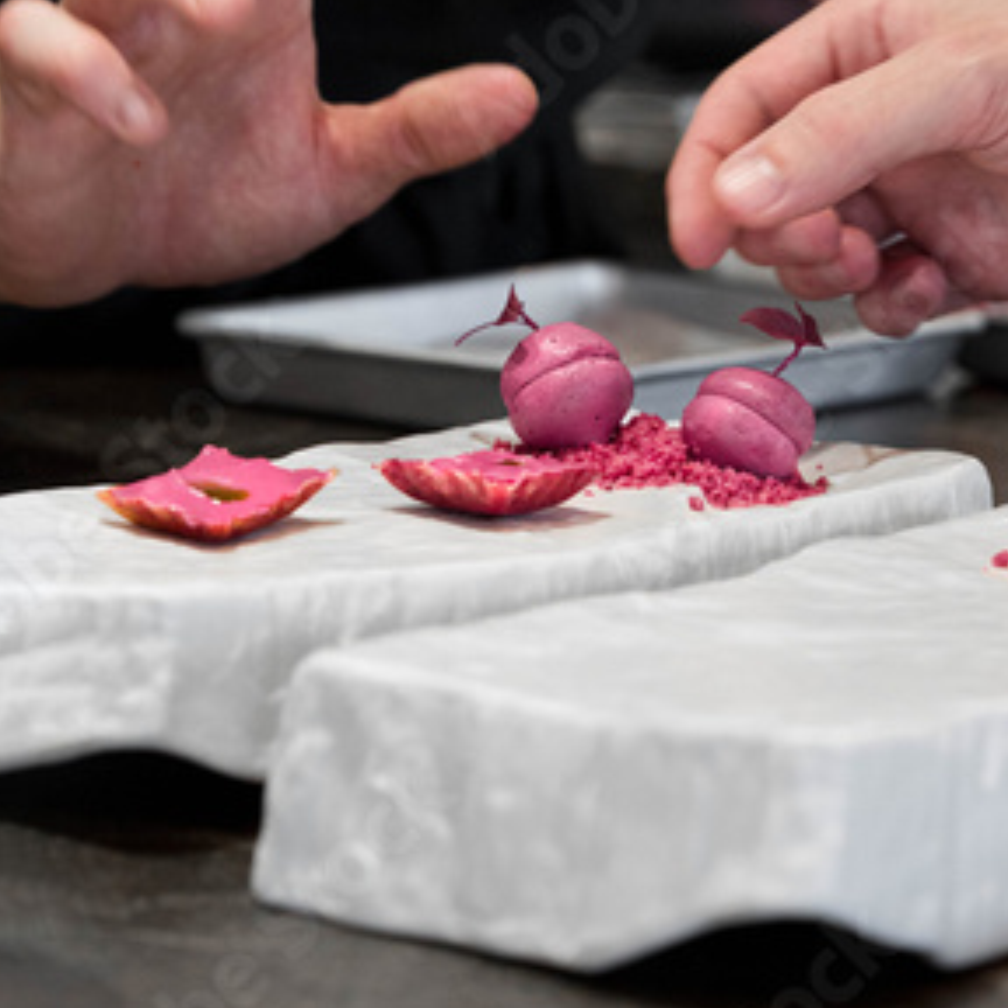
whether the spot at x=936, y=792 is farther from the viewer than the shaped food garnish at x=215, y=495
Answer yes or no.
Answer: no
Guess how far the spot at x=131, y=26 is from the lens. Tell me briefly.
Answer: Depth: 1213 mm.
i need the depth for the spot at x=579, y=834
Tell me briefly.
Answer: About 862 mm from the camera.
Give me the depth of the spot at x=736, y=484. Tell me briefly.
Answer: Estimated at 1070 mm.
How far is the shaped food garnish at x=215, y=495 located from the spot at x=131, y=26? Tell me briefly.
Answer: Just about 251 mm.
